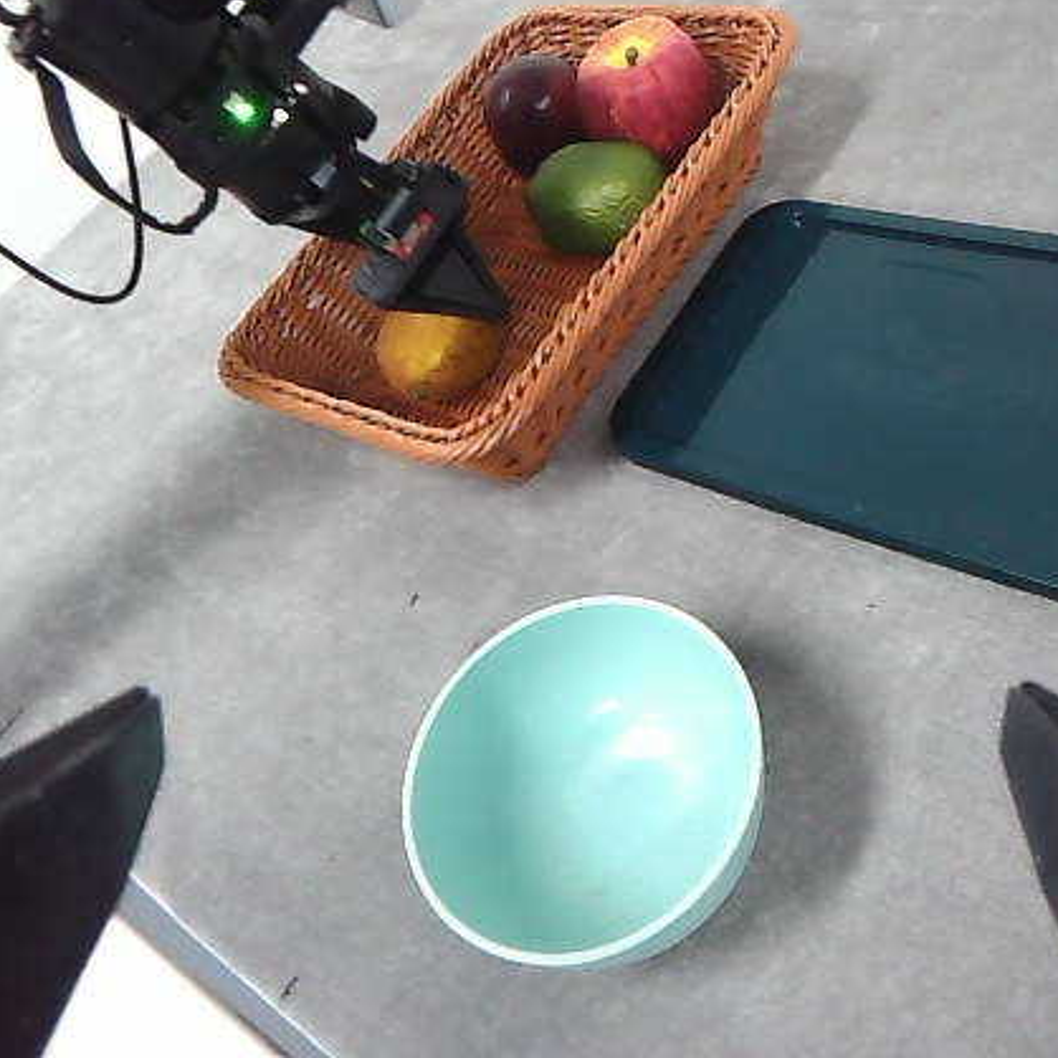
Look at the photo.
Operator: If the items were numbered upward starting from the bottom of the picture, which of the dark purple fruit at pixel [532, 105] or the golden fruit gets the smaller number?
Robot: The golden fruit.
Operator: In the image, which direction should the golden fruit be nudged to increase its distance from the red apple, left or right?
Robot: Left.
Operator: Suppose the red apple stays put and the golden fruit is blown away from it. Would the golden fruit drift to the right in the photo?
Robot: No.
